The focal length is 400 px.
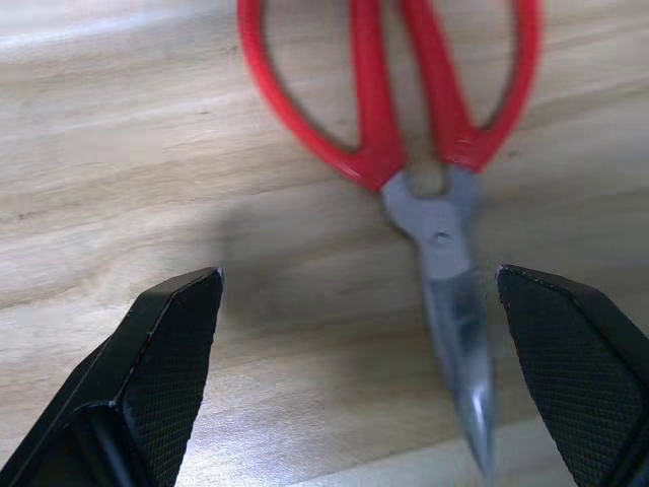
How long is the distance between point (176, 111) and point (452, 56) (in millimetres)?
91

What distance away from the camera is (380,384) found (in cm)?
11.4

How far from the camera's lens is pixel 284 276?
11.8 centimetres

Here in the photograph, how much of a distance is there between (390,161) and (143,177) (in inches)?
2.96

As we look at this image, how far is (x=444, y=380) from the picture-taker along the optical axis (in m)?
0.114

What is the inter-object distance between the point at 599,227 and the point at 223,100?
126 millimetres

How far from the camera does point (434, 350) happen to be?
11.7 centimetres

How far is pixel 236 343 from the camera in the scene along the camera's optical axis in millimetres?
114

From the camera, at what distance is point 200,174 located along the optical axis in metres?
0.122

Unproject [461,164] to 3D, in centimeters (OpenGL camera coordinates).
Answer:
(4.2, 2.4, -11.9)

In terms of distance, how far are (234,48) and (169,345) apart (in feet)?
0.327

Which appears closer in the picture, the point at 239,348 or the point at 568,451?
the point at 568,451

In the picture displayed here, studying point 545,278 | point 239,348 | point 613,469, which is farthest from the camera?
point 239,348

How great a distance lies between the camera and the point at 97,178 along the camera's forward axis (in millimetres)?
122

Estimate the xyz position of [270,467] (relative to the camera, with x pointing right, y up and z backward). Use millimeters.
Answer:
(-15, -62, -110)

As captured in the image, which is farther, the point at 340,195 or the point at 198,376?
the point at 340,195

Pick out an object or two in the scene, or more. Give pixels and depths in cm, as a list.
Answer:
- steel blades [457,303]: 11.1 cm

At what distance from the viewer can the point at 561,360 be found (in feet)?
0.249
